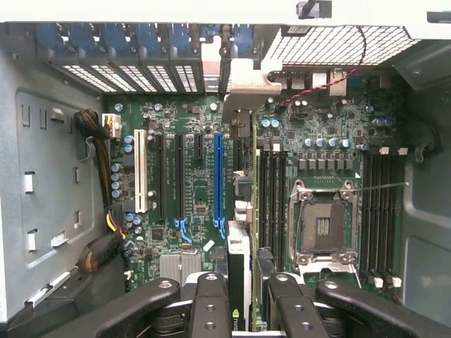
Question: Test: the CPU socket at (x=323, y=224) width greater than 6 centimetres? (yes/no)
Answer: yes

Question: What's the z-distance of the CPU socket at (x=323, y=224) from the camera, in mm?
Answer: 305 millimetres

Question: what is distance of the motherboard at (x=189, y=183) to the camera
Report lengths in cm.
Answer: 29.9 centimetres

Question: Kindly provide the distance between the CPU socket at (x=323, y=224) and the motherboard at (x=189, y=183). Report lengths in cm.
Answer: 15.3 centimetres

